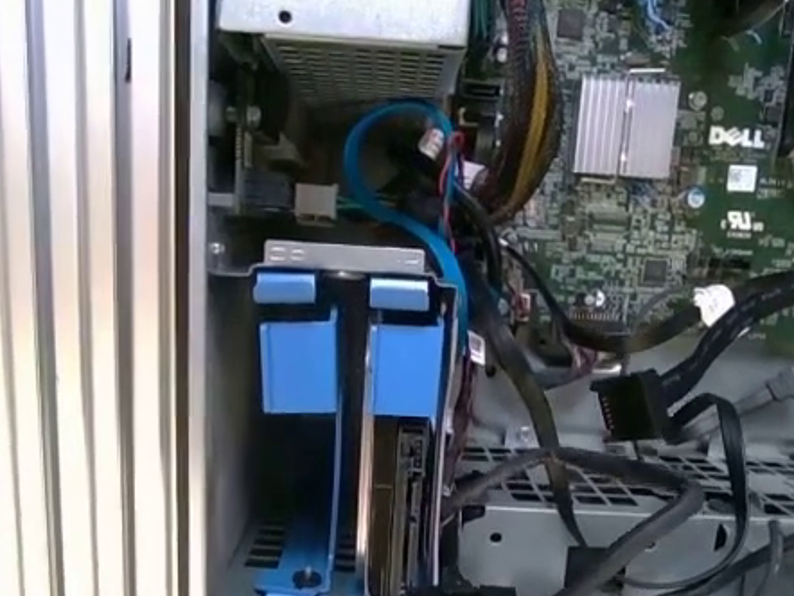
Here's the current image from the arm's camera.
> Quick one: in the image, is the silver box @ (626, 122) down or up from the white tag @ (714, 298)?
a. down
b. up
b
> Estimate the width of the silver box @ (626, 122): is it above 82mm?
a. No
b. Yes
a
